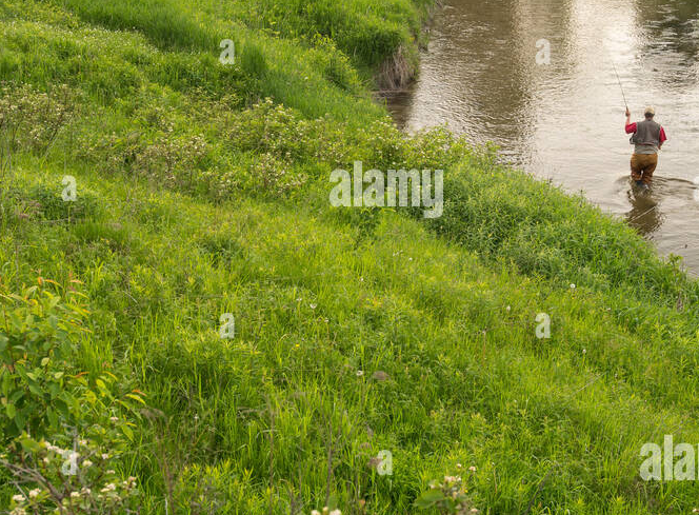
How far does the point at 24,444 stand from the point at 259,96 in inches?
449

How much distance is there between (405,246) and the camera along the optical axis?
32.7ft

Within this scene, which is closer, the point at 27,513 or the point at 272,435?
the point at 27,513

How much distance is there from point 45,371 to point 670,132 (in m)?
15.9

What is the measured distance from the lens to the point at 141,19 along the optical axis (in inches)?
647

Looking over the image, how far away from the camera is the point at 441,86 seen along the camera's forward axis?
19.9m

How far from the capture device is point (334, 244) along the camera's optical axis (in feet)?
30.8

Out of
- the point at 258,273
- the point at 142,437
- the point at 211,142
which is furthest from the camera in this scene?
the point at 211,142

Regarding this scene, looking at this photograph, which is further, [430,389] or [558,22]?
[558,22]

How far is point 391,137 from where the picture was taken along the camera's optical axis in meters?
12.7

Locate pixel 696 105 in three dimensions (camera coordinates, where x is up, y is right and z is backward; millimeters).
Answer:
(3681, 8437, -18916)

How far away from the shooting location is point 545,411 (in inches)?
272

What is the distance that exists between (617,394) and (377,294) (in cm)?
256

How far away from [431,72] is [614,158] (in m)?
6.21

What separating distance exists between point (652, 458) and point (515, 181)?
23.9 ft

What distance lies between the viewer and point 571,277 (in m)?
10.2

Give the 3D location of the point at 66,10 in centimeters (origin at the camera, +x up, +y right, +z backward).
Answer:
(500, -569, -1627)

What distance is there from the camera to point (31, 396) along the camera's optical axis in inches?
187

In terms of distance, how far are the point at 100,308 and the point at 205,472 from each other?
2198 mm

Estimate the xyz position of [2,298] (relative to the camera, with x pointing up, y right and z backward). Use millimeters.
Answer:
(-275, -2332, -5503)

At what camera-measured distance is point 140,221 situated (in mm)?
9035

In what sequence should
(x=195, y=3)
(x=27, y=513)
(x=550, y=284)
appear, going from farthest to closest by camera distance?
(x=195, y=3), (x=550, y=284), (x=27, y=513)

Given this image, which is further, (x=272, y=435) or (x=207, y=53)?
(x=207, y=53)
